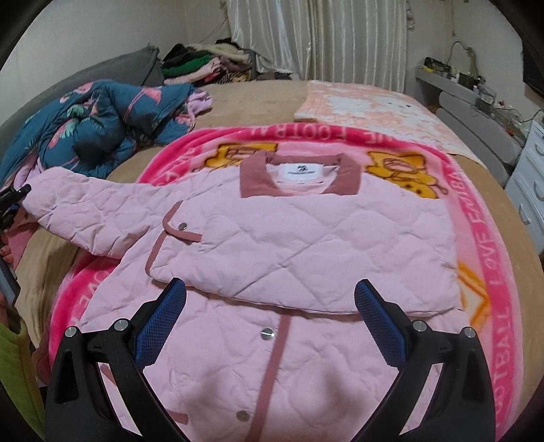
In this picture, how far from the camera is point [250, 150], in centimeters? Answer: It's roughly 52.7 cm from the lens.
what depth is point [290, 329] at
In centimeters, please. Answer: Around 20.6 cm.
Point [154, 131] from point [292, 79], distance, in centimeters? Answer: My estimate is 191.6 cm.
Say the depth of point [227, 306]. In centimeters, please. Answer: Maybe 23.2 cm.
Find the distance between point [227, 306] and point [290, 329]. In centimeters, please. Answer: 8.0 cm or so.
Please report the distance between the lens and point [234, 87]. In centimeters, please. Answer: Its depth is about 123.6 cm.
